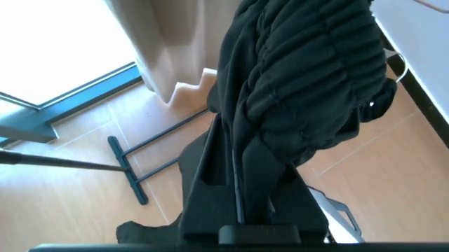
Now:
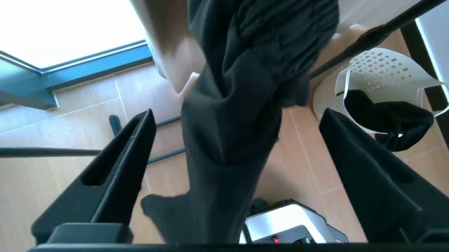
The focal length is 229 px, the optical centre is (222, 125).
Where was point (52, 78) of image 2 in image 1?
[49, 112]
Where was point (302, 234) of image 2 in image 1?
hidden
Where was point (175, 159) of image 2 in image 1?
[175, 167]
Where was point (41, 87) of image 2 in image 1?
[40, 122]
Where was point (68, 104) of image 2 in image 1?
[67, 134]
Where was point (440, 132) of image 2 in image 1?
[410, 97]
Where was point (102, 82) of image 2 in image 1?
[96, 108]
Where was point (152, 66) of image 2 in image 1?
[141, 85]
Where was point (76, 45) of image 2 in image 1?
[68, 77]
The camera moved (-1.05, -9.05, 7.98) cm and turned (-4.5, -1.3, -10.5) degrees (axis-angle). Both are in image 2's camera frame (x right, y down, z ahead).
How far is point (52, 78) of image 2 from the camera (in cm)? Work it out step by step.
Match in image 1: (49, 112)
Lens distortion: small
Corrected for the turn = (49, 112) rotated by (4.5, 1.3, 10.5) degrees = (62, 63)
Parallax in y = 63 − 78 = -15 px
Pixels from centre = 63 − 125 = -62 px
Depth = (focal length × move down − pixels from centre × move ahead) ÷ parallax = (229 × (-9.05) − (-62) × 7.98) ÷ (-15) = (-2072.45 − (-494.76)) ÷ (-15) = -1577.69 ÷ (-15) = 105.2 cm
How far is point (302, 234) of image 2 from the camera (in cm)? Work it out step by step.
Match in image 1: hidden, so can't triangulate
Estimated depth ≈ 91.4 cm
